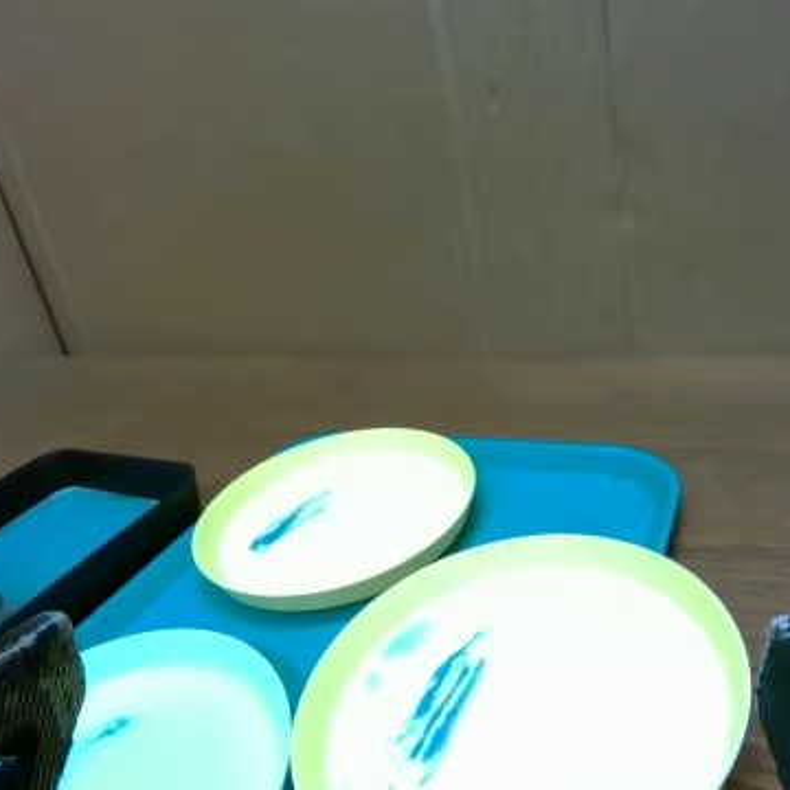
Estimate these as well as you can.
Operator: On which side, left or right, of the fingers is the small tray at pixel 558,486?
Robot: right
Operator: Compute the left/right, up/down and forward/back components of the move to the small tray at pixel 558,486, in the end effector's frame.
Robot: right by 8.7 cm, down by 17.1 cm, forward by 31.6 cm
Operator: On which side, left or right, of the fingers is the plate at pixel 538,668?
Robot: right
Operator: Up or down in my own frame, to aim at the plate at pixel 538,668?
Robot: down
